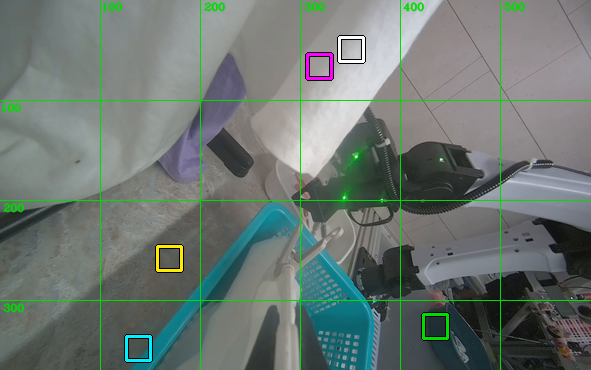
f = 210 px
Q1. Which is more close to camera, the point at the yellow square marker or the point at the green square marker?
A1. Pretty sure it's the point at the yellow square marker.

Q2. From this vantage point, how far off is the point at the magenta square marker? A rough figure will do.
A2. It's roughly 11cm from the lens.

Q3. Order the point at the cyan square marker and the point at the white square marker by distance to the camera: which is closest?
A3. That's the point at the white square marker.

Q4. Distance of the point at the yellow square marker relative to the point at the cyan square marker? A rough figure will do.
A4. Estimated: 10cm.

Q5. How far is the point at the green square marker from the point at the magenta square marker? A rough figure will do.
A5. Looks like 81cm.

